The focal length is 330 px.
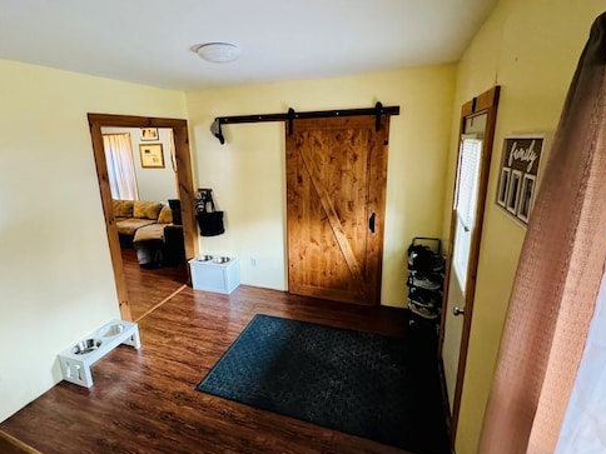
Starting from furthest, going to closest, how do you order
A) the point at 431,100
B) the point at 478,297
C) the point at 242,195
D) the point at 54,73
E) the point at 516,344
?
the point at 242,195
the point at 431,100
the point at 54,73
the point at 478,297
the point at 516,344

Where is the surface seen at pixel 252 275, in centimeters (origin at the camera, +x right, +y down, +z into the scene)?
(-67, 62, 416)

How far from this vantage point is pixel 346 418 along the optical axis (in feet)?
7.33

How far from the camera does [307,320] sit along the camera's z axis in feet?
11.2

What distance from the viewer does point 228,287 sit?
13.0 feet

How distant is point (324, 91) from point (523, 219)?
2560mm

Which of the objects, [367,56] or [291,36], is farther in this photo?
[367,56]

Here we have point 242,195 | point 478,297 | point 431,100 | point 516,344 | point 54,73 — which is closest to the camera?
point 516,344

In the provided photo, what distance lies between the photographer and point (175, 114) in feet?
11.9

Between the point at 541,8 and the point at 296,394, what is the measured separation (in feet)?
8.16

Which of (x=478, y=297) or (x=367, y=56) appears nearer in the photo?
(x=478, y=297)

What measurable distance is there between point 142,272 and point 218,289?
1441mm

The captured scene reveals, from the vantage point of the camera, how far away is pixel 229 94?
356 centimetres

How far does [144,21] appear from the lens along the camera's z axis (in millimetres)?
1520

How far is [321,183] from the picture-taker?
352cm

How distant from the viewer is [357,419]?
7.31ft

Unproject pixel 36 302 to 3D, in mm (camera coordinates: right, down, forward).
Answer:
(-1971, 553, 2277)

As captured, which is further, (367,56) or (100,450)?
(367,56)

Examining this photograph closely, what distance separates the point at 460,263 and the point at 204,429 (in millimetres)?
2039

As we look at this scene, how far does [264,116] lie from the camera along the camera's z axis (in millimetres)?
3492

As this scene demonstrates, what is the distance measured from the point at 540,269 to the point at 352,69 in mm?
2601

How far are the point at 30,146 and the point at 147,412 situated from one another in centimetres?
204

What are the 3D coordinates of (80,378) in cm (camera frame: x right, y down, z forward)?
(-173, 117, 243)
